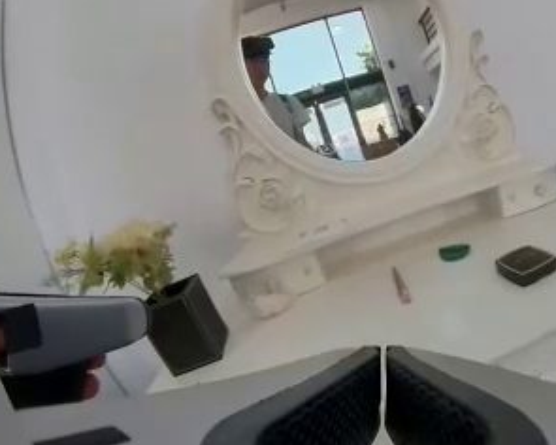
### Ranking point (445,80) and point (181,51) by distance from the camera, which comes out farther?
Point (181,51).

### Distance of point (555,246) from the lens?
0.283 m.

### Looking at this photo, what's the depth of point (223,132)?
0.613 m.

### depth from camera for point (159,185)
0.688 m.

